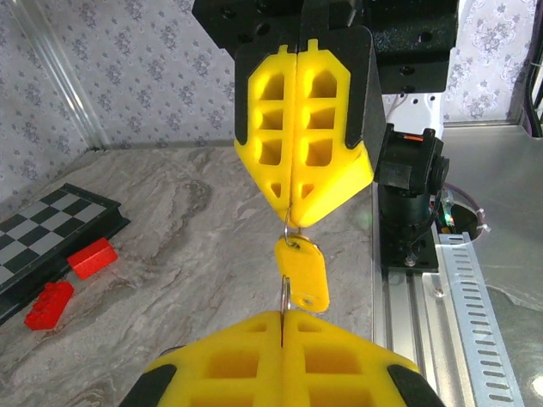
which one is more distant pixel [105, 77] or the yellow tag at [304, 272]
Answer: pixel [105, 77]
